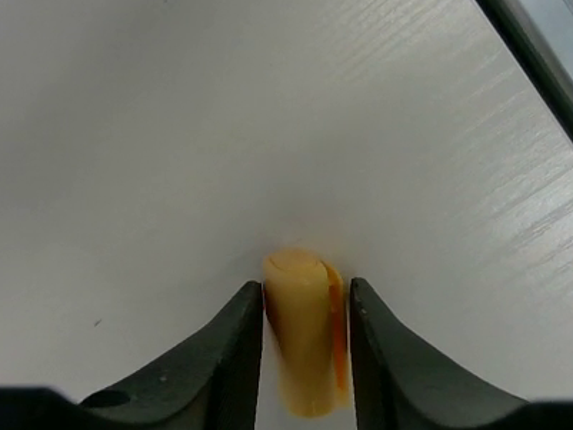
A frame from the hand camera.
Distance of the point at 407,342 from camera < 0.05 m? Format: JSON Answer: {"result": false}
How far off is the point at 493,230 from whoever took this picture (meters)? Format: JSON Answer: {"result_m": 0.138}
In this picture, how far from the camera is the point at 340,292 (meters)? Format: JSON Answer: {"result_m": 0.143}
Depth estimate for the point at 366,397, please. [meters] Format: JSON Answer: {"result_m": 0.109}
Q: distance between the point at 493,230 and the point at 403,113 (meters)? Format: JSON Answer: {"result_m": 0.037}
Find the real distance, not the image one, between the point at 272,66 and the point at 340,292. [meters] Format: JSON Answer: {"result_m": 0.060}
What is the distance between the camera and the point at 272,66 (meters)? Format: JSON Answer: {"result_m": 0.141}
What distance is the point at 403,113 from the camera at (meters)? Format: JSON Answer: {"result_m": 0.136}
